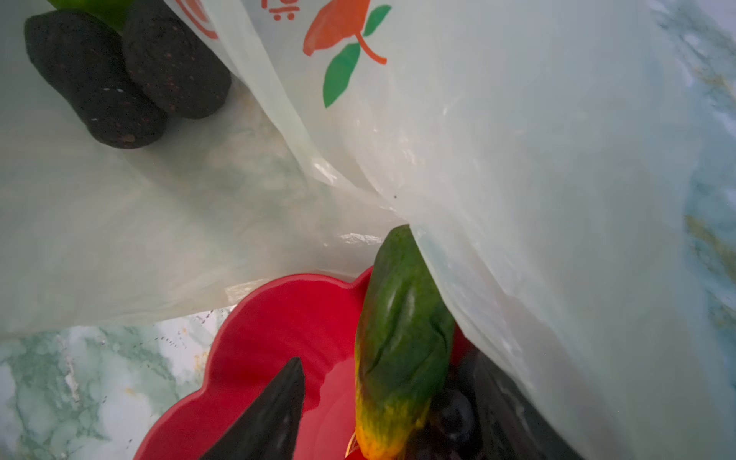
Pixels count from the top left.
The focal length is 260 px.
Q: How far ahead of the fingertips is the plastic bag seen at (149,234), measured along the gripper's pointing direction, in cm?
A: 10.4 centimetres.
Q: how far left-right is the plastic bag seen at (149,234) relative to the hand
Report lengths in cm.
A: Left by 17.3 centimetres.
